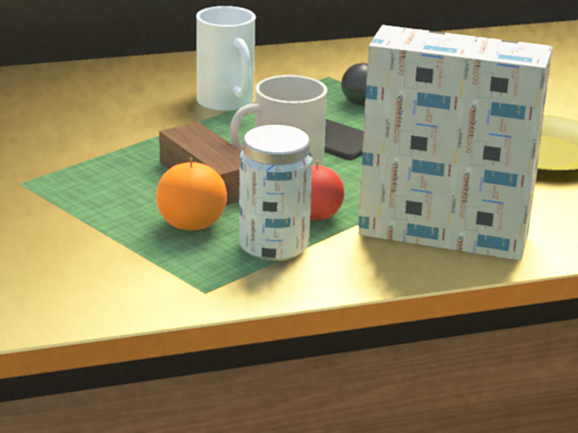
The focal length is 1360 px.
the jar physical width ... 7 cm
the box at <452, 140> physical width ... 17 cm
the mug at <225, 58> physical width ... 7 cm
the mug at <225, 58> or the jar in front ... the jar
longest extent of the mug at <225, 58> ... 13 cm
